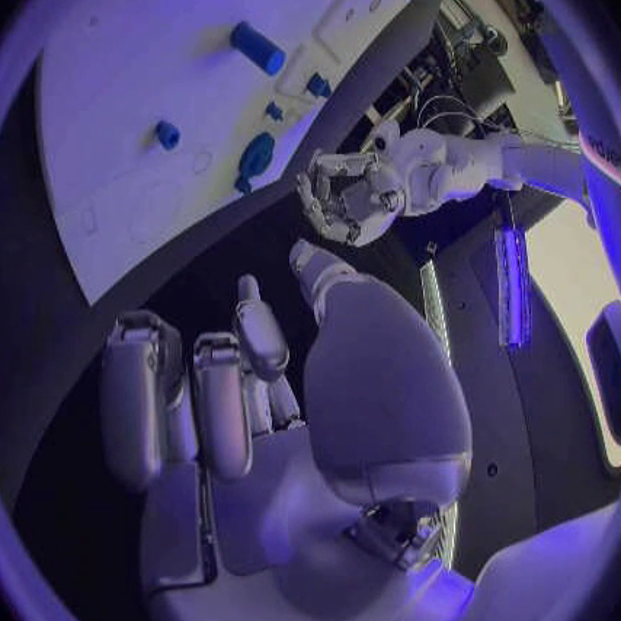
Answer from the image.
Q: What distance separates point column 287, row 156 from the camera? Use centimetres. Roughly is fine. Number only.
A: 34
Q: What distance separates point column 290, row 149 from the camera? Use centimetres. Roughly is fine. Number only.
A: 33
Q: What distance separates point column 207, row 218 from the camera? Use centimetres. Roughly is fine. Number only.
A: 27
